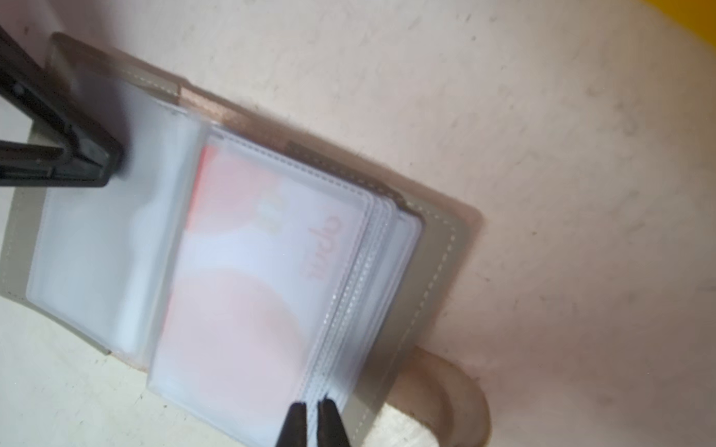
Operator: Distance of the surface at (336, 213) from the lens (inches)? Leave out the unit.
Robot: 4.0
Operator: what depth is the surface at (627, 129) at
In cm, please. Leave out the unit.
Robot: 9.3
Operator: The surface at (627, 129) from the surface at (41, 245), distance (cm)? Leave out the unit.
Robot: 20.1
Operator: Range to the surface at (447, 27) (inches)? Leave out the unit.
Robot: 3.7
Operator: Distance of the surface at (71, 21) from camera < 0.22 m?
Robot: yes
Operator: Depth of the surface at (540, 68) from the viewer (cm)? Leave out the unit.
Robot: 9.4
